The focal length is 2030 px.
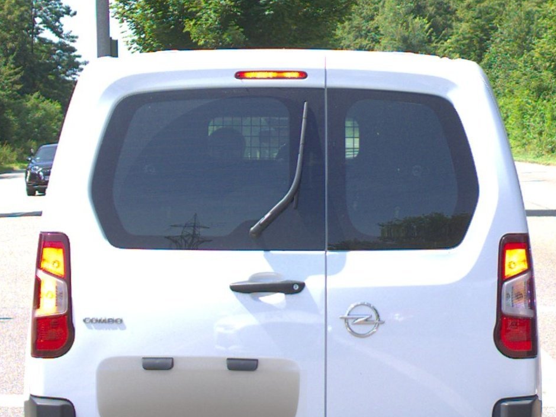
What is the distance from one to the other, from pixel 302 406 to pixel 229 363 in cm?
28

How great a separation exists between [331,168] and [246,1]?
4180 cm

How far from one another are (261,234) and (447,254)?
2.01ft

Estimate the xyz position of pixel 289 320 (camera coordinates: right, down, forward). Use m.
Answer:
(0.04, 0.36, 6.57)

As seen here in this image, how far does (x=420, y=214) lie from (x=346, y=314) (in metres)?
0.42

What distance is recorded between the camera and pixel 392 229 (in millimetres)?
6687

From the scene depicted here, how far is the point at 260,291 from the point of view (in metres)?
6.60

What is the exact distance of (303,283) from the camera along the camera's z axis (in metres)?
6.61

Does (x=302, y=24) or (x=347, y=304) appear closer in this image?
(x=347, y=304)

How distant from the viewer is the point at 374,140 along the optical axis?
6.70 m

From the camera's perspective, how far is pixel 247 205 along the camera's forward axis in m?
6.65

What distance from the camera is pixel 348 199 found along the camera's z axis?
21.7ft

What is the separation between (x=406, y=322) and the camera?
21.7 feet

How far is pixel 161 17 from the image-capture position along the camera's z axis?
49.0m

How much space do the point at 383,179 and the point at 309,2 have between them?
42.2 m

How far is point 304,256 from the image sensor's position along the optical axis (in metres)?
6.64

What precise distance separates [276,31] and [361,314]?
139 feet

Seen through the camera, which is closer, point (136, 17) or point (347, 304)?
point (347, 304)

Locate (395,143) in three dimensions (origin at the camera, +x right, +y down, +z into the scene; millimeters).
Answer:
(390, -217, 6753)

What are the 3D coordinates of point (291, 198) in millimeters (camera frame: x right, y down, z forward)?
(53, -41, 8265)
